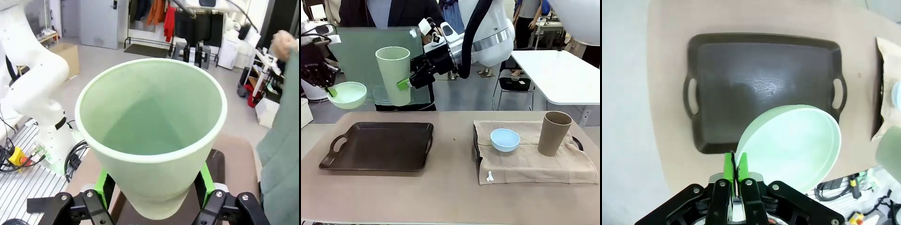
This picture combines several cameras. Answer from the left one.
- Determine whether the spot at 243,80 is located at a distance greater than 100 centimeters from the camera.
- yes
